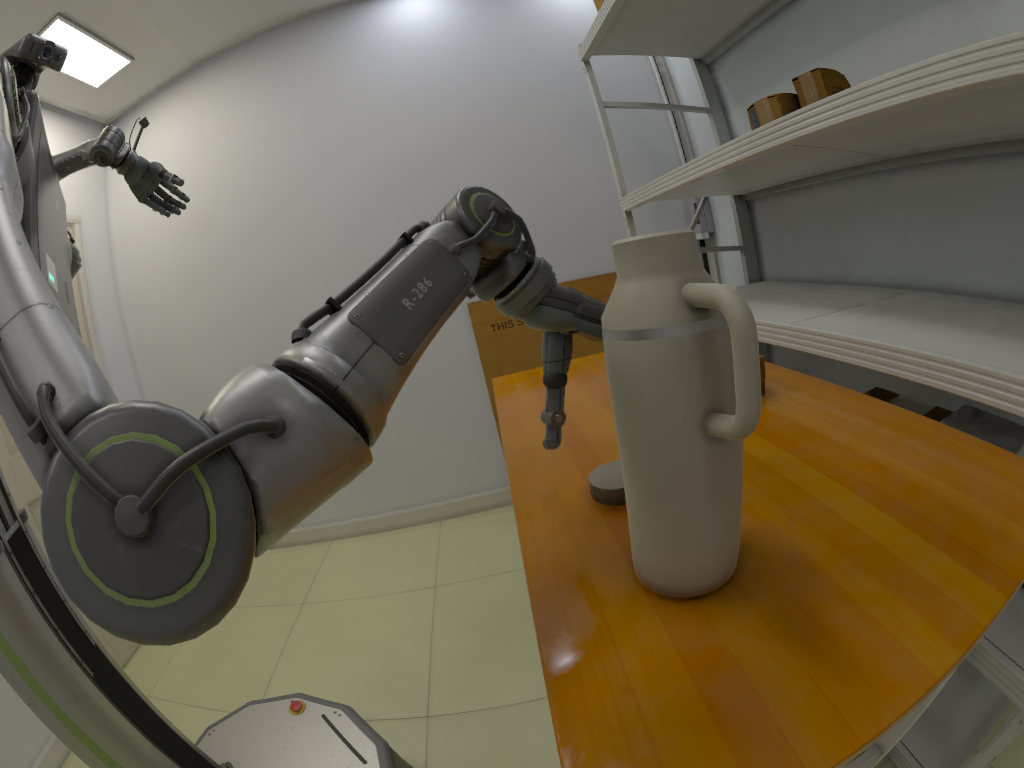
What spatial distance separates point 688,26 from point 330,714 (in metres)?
2.245

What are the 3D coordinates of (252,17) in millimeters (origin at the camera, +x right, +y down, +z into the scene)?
(-1254, -1771, 1136)

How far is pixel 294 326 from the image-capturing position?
65.59 inches

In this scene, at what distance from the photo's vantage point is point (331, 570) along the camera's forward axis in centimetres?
164.1

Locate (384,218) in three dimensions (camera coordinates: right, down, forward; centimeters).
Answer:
(-54.5, -70.8, 161.1)

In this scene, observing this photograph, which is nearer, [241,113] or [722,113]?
[722,113]

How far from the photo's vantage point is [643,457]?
0.275 m

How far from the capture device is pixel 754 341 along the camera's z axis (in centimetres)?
18.7

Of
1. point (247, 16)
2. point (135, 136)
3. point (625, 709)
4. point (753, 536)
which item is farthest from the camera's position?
point (135, 136)

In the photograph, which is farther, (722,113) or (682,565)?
(722,113)

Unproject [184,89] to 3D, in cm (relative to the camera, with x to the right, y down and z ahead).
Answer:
(-173.6, -156.1, 128.6)

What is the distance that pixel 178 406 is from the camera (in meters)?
1.667

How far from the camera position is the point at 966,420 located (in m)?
0.428

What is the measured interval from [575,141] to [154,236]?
2.151 meters

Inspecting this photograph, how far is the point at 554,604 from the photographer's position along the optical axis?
1.086 ft

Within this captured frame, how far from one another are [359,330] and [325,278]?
1644 mm

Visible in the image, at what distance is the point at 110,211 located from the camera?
1.368 m

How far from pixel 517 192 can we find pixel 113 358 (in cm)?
220.9

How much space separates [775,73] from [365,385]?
1618 mm

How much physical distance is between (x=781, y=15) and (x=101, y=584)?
177.4cm

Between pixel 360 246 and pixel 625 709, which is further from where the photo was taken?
pixel 360 246

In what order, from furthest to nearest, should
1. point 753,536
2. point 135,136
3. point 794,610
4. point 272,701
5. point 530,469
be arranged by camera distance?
point 135,136 > point 272,701 > point 530,469 > point 753,536 > point 794,610

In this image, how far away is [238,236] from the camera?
153.7 cm
